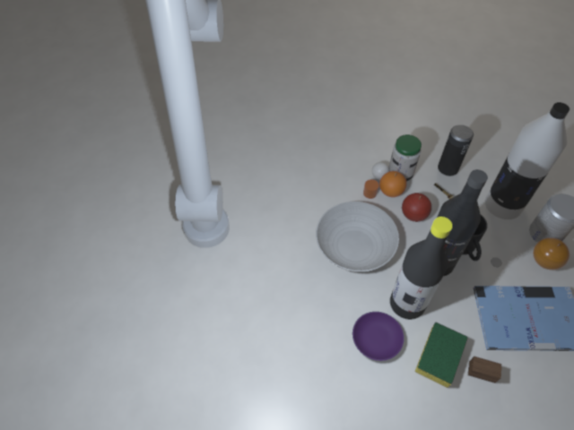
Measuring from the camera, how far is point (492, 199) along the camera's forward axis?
3.717 ft

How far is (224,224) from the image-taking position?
3.648 ft

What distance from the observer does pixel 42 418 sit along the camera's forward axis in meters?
0.914

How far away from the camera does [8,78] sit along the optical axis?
146.5cm

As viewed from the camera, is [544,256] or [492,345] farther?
[544,256]

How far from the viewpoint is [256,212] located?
1171 millimetres

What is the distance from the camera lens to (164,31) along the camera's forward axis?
2.551ft

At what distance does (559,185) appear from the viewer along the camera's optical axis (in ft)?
3.939

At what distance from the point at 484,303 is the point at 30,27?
5.251 feet

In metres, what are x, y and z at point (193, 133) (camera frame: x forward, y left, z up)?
(0.910, 0.174, 0.151)

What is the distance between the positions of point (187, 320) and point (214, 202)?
251 mm

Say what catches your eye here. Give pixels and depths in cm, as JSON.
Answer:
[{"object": "can", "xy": [554, 219], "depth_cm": 102.9}, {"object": "sponge", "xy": [441, 355], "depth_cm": 93.6}]

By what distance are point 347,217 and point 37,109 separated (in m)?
0.936

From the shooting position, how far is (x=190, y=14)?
87.3 centimetres

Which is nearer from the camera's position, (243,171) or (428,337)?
(428,337)

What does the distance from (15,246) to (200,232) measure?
0.434m

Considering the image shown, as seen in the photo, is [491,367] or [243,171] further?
[243,171]

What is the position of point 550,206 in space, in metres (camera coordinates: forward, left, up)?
(1.034, -0.557, 0.018)
